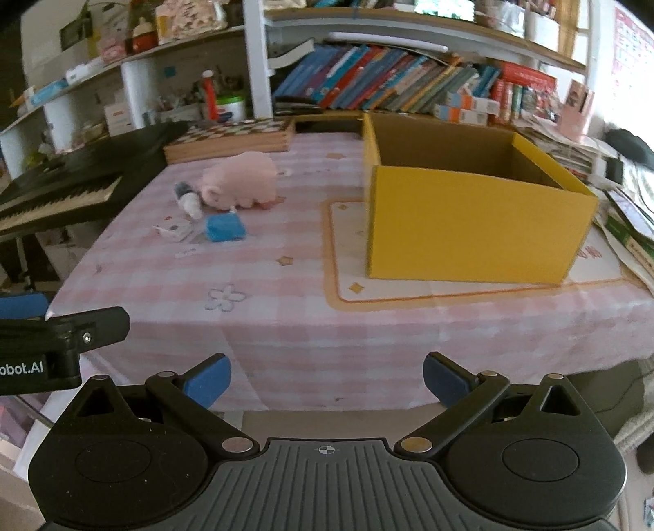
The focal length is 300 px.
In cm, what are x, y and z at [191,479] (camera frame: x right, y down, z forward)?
(-2.5, 3.6, 4.4)

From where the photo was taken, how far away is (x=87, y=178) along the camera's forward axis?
56.6 centimetres

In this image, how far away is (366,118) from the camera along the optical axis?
365 mm

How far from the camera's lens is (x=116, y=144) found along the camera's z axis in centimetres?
63.8

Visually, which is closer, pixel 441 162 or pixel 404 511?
pixel 404 511

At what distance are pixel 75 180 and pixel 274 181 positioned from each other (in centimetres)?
63.6

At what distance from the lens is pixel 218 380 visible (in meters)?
0.11

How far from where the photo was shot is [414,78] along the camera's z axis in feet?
2.20

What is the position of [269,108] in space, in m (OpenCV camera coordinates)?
(-0.147, -0.433, 0.663)

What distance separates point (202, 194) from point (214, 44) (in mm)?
776

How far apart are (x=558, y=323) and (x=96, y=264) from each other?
0.60 m

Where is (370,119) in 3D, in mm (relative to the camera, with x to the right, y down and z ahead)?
(59, -228, 381)

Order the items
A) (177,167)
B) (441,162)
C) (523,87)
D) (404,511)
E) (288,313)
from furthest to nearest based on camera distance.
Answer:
(523,87), (177,167), (441,162), (288,313), (404,511)

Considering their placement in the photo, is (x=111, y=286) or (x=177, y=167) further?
(x=177, y=167)

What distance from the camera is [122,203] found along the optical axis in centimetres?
48.5

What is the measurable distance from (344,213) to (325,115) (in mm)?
449

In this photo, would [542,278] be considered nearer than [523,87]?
Yes

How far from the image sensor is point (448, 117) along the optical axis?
697mm

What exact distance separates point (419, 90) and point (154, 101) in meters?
0.84

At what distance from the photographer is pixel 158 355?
302 millimetres

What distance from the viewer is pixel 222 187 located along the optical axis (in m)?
0.38

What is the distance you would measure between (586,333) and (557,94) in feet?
2.80

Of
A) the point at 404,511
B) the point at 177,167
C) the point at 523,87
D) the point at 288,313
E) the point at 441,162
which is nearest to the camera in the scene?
the point at 404,511
